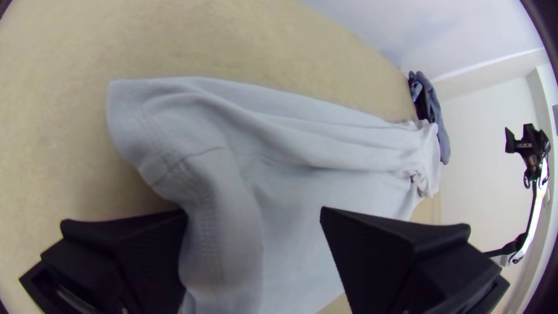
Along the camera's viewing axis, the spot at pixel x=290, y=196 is 135 millimetres out.
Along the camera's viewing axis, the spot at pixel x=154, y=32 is 105 millimetres out.
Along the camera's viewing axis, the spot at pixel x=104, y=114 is 85 millimetres out.
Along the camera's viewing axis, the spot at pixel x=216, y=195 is 96 millimetres out.
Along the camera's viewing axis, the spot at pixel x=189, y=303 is 86 millimetres out.
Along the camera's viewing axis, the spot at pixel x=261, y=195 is 123 millimetres out.
